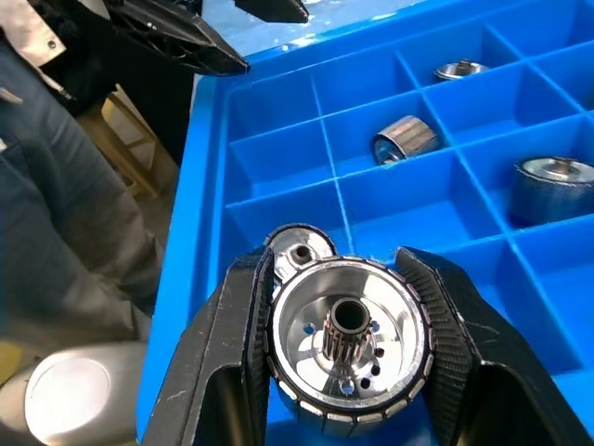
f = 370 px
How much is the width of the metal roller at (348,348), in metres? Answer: approx. 0.033 m
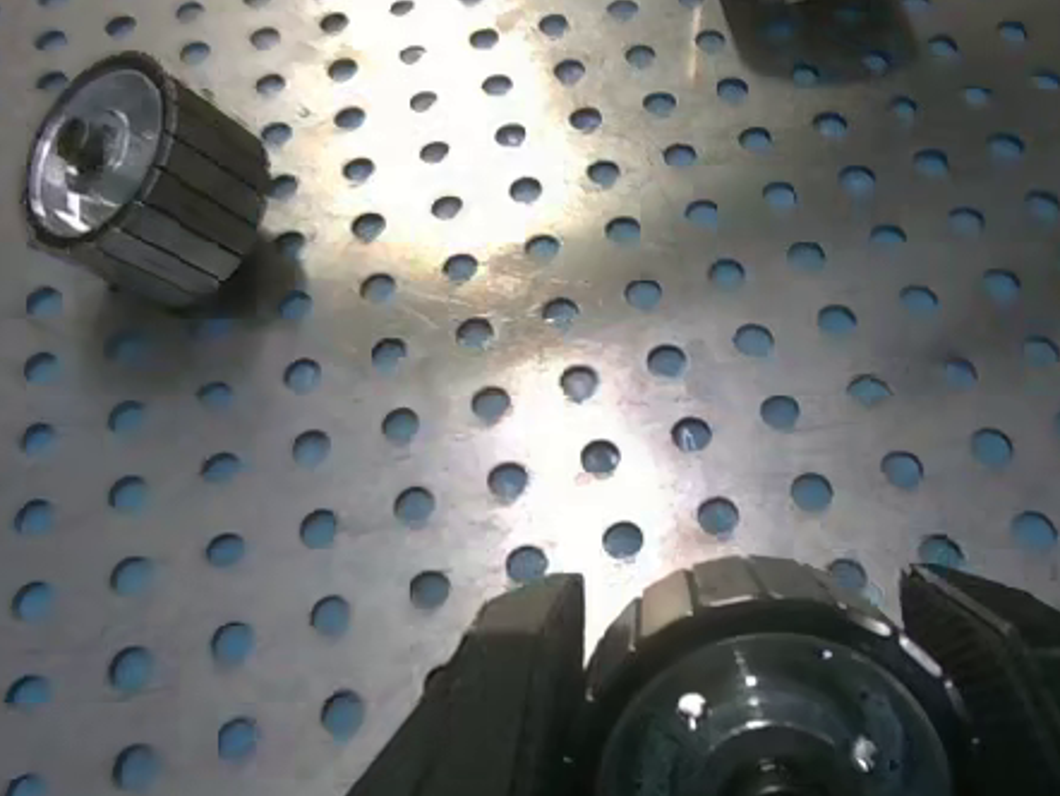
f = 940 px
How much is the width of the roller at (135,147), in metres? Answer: approx. 0.040 m
